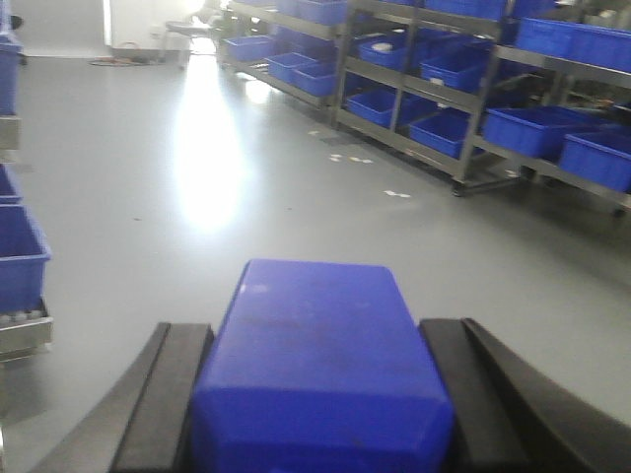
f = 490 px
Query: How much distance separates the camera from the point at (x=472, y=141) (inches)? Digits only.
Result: 105.5
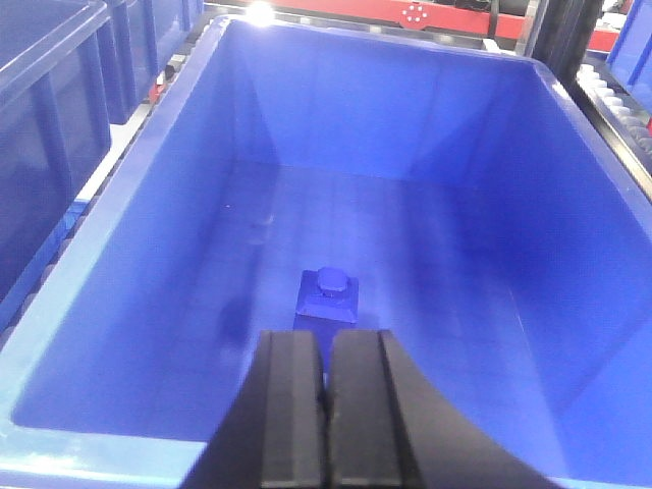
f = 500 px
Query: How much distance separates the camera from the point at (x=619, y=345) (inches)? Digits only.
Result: 13.5
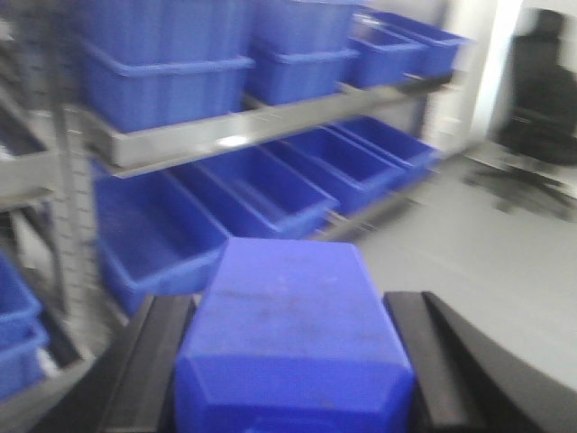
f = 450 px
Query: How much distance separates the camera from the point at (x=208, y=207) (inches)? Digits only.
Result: 61.2
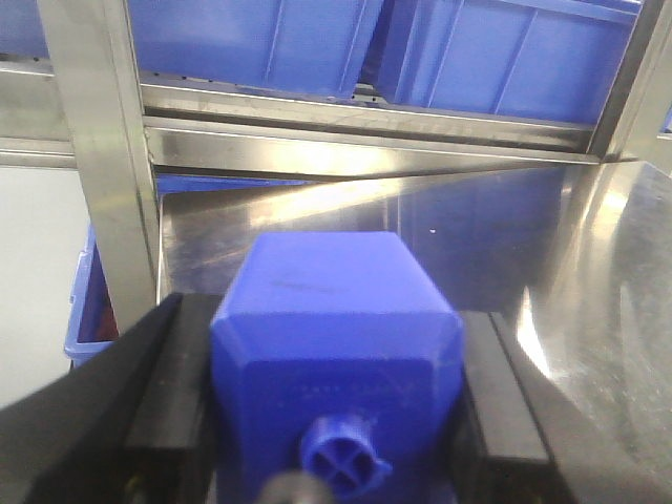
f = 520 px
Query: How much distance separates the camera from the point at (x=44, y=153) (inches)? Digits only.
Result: 20.0
